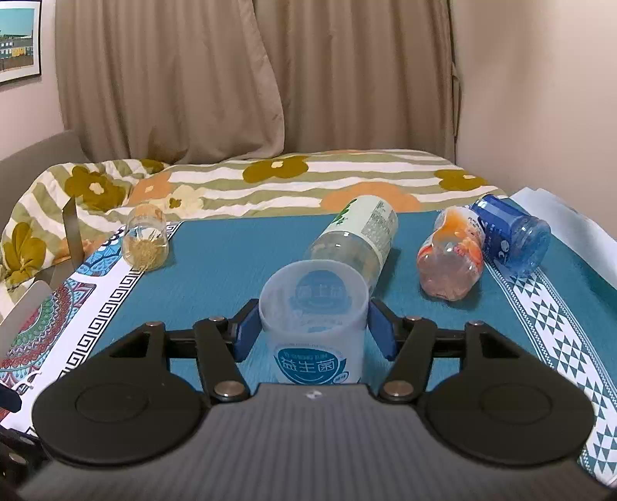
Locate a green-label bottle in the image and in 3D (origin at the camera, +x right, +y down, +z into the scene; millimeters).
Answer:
[359,239], at (36, 0, 222)

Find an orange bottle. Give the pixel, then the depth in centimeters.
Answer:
[453, 258], 21.0 centimeters

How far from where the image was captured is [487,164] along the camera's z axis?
1.053 meters

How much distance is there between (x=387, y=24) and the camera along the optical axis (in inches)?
42.58

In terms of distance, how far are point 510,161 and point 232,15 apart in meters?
1.377

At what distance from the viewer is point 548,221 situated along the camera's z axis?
0.311 meters

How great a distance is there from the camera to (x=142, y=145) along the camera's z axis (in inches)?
53.21

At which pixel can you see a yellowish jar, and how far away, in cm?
(145,241), 29.1 cm

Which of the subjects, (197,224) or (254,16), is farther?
(254,16)

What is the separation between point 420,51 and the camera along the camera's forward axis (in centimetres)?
113.5

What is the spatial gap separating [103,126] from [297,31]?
1.190 m

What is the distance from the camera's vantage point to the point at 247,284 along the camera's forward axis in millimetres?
278

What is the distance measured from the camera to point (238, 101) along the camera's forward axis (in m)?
1.236

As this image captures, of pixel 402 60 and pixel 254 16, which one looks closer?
pixel 254 16

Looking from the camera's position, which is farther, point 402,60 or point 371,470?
point 402,60

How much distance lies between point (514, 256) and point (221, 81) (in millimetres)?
1384

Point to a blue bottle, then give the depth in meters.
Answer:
(513, 235), 0.228 meters

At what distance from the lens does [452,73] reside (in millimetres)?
1106

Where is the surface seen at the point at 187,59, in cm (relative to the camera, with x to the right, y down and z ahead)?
(-62.8, -90.5, 113.4)

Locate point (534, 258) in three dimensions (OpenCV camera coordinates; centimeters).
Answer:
(22.5, 1.9, 22.8)

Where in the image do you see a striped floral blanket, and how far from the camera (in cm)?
[309, 174], 102.3 cm

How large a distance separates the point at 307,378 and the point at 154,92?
1.623 m
